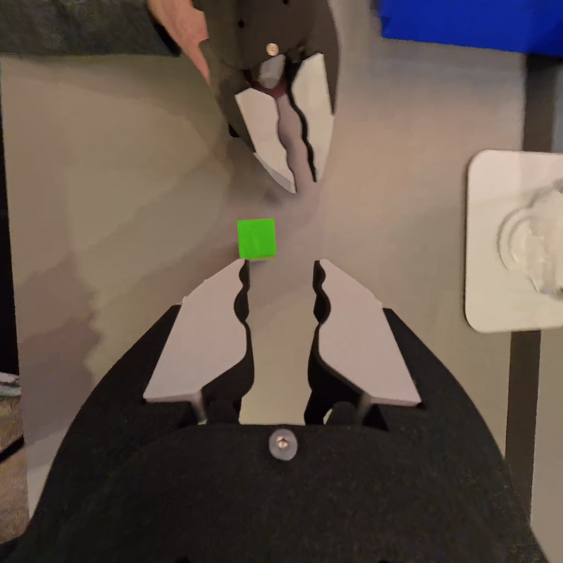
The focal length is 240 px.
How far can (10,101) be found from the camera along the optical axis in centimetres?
22.3

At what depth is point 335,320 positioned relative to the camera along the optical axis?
0.09 metres

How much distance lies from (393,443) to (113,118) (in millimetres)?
332

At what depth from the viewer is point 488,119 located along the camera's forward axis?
293 millimetres

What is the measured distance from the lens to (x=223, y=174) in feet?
0.83

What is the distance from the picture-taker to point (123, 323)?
9.75 inches

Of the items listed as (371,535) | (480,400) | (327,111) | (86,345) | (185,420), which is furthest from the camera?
(480,400)

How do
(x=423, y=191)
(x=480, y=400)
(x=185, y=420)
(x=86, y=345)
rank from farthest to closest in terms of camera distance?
(x=480, y=400)
(x=423, y=191)
(x=86, y=345)
(x=185, y=420)

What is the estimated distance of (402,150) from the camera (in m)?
0.28

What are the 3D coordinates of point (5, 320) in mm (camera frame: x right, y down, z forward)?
(-305, 43, 261)

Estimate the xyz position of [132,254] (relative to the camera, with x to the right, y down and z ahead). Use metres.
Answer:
(-0.155, -0.028, 0.246)

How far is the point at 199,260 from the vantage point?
0.26 meters

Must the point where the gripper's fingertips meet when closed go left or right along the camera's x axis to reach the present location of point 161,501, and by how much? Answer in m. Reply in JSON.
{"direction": "left", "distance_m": 0.022}

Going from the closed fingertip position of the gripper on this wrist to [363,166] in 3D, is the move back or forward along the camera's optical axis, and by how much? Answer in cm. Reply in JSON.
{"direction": "forward", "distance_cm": 13.2}

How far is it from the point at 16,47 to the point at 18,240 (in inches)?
6.84

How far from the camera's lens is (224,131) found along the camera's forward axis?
0.827 feet

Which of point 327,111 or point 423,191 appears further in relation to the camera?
point 423,191

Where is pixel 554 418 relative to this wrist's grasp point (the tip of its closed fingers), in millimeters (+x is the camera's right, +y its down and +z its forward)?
(381, 202, 187)

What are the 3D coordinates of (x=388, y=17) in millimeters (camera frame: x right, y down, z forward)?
(113, -279, 250)

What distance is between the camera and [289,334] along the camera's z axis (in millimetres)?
273

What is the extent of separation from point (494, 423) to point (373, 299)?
0.38 meters

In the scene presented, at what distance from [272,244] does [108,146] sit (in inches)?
8.38

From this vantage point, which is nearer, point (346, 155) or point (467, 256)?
point (346, 155)

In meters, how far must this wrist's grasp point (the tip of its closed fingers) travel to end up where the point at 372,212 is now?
0.19

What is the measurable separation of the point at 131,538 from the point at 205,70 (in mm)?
255

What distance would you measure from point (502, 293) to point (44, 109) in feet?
1.80
